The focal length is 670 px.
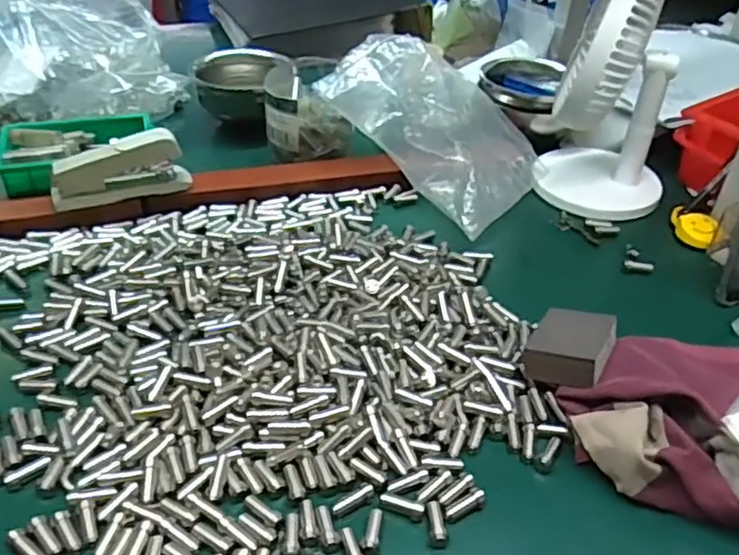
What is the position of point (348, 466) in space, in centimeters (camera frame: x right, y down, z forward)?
(-1.3, 11.9, 41.9)

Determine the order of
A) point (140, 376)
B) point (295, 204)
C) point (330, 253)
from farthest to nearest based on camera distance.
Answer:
1. point (295, 204)
2. point (330, 253)
3. point (140, 376)

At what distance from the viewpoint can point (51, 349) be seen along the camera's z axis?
19.21 inches

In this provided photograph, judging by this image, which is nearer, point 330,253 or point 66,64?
point 330,253

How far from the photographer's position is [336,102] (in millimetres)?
689

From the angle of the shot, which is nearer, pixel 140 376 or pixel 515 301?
pixel 140 376

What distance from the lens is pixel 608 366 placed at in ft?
1.55

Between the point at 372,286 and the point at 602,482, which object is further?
the point at 372,286

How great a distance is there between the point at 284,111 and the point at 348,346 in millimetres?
302

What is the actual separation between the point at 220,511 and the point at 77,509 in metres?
0.08

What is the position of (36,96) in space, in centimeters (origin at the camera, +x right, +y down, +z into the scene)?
(-37.6, -20.4, 75.3)

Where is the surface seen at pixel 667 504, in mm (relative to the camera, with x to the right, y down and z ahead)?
(181, 138, 404)

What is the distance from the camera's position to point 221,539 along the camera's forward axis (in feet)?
1.23

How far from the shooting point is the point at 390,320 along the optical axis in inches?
20.03

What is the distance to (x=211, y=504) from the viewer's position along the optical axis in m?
0.39

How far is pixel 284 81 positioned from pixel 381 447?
471mm

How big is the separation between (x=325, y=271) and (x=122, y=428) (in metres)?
0.21

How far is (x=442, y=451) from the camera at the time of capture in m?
0.43

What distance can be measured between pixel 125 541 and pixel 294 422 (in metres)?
0.12

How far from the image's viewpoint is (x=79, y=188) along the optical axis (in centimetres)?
60.3

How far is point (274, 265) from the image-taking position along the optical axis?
0.56m

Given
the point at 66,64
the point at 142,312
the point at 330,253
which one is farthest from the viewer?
the point at 66,64

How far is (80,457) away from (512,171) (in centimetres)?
48.6
